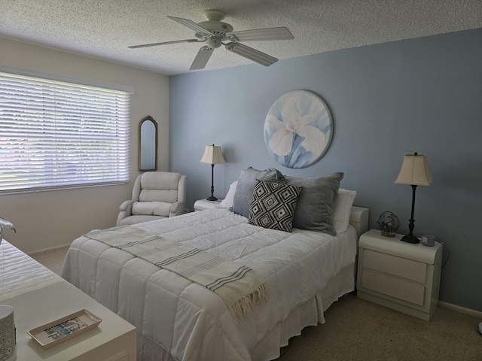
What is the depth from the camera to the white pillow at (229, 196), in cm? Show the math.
Opposite edges: (235, 181), (228, 209)
Real span parallel to the image plane ≈ 33.8 cm
Span in pixels = sqrt((235 - 228)^2 + (209 - 181)^2) = 29 px
Focal length ≈ 310 px
Distance from the camera = focal length * real span / span in pixels = 310 * 33.8 / 29 = 361.3 cm
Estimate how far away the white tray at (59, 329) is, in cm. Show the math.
Opposite edges: (34, 340), (96, 316)
Real span parallel to the image plane ≈ 25.0 cm
Span in pixels = sqrt((96 - 34)^2 + (340 - 316)^2) = 66 px
Distance from the camera = focal length * real span / span in pixels = 310 * 25.0 / 66 = 117.4 cm
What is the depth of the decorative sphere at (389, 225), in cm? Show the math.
Opposite edges: (388, 211), (388, 237)
Real span parallel to the image plane ≈ 23.9 cm
Span in pixels = 237 - 211 = 26 px
Distance from the camera = focal length * real span / span in pixels = 310 * 23.9 / 26 = 285.0 cm
